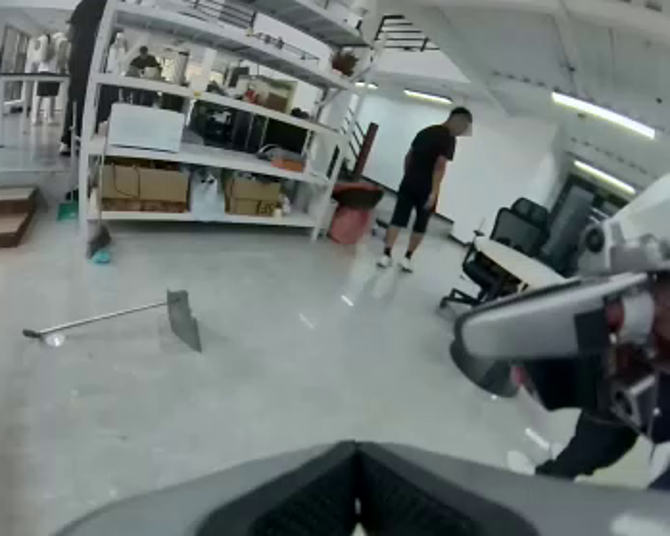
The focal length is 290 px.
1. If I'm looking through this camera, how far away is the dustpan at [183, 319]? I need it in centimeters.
117 cm
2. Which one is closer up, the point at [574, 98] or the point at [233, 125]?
The point at [574, 98]
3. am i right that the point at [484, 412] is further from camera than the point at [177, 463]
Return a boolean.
True
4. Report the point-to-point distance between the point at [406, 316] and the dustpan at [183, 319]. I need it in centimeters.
149 cm
